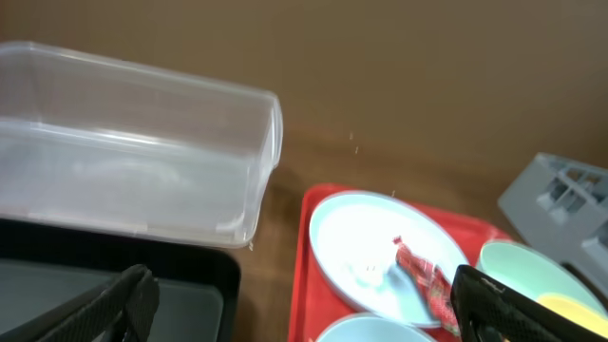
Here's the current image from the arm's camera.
As far as I can tell, pixel 460,39 is 0.532 metres from the camera.
Of pixel 394,305 and pixel 447,246, the camera is closer to pixel 394,305.
The distance from the camera to pixel 399,315 is 0.288 metres.
